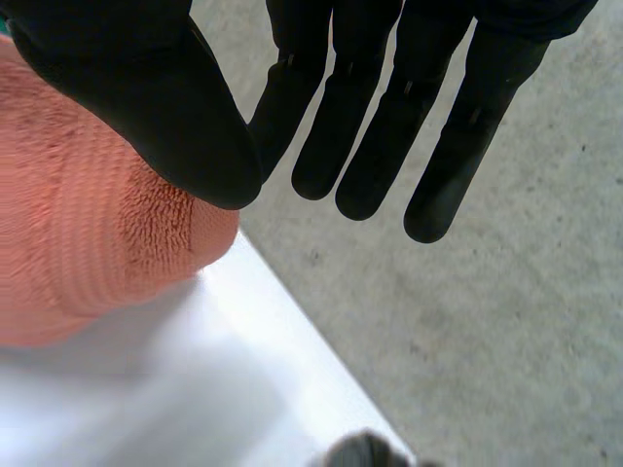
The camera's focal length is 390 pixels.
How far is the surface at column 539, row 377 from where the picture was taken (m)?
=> 0.499 m
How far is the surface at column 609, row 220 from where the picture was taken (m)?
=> 0.466 m
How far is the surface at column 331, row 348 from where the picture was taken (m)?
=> 0.611 m
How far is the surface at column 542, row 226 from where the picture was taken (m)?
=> 0.494 m
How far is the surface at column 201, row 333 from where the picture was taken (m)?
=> 0.418 m
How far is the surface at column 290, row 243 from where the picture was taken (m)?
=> 0.639 m
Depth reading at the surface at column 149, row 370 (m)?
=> 0.335 m
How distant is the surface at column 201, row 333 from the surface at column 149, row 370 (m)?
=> 0.086 m
